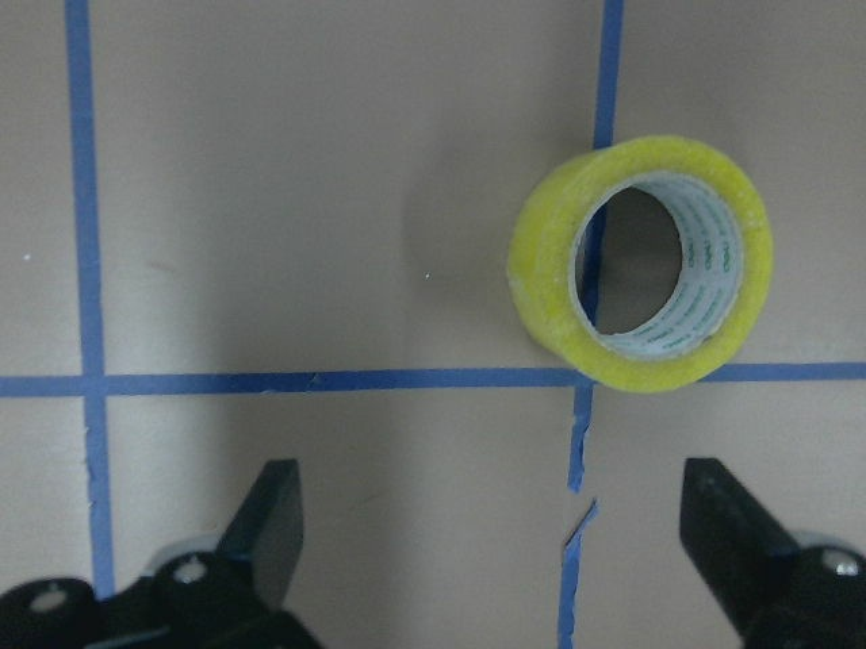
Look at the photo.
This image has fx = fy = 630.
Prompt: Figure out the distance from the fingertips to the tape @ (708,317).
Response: 17.8 centimetres

